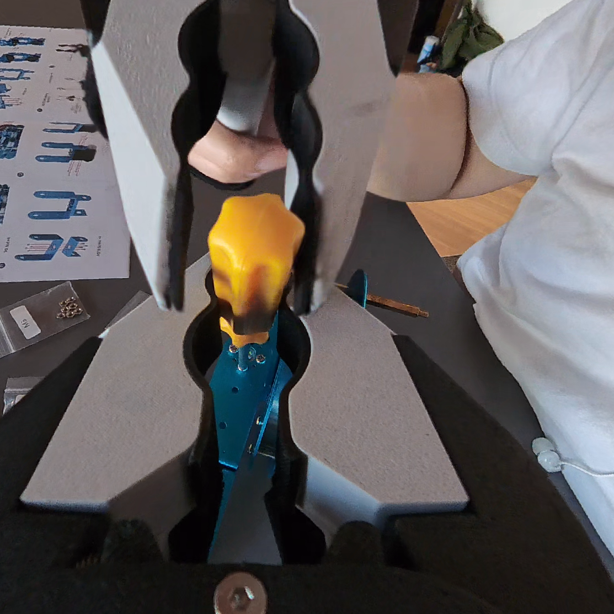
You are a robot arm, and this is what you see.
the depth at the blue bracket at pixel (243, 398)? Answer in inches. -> approximately 8.3 in
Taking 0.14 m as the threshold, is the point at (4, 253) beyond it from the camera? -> yep
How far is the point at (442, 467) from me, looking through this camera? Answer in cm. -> approximately 7.3 cm
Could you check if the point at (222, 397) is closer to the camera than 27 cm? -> yep
